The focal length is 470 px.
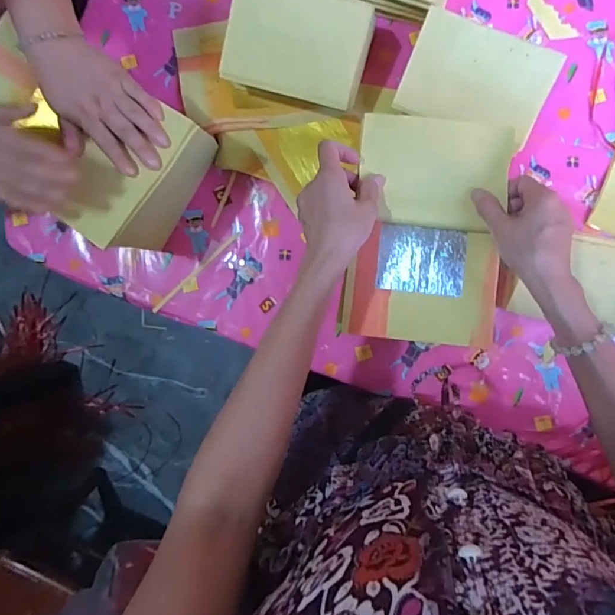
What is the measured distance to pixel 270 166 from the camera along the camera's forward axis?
0.609 meters

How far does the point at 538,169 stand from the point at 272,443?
0.478 m

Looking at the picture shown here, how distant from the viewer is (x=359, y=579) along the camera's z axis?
9.54 inches

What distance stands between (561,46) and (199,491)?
66.3cm

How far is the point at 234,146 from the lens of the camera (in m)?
0.605

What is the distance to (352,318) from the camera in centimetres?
50.2

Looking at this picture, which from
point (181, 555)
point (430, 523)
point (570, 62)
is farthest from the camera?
point (570, 62)

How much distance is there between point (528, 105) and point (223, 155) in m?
0.383

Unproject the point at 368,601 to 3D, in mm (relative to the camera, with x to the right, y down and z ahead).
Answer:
(30, 134, 233)

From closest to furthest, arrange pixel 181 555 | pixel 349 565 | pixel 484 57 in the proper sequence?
pixel 349 565 → pixel 181 555 → pixel 484 57

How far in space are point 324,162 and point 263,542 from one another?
0.334 meters

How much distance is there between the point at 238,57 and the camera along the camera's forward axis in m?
0.547

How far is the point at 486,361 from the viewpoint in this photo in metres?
0.608

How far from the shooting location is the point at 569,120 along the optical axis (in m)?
0.571

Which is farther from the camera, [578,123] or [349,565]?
[578,123]

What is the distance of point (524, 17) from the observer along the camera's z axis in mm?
562

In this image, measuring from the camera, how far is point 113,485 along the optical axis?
1.474 m

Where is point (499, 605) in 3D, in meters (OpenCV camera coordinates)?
(0.093, 0.141, 0.236)

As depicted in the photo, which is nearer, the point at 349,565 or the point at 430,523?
the point at 349,565

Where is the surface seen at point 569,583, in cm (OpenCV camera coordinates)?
(12.8, 13.3, 23.5)

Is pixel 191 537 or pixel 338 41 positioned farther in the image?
pixel 338 41

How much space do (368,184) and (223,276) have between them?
261 mm

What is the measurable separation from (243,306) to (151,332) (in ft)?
2.963
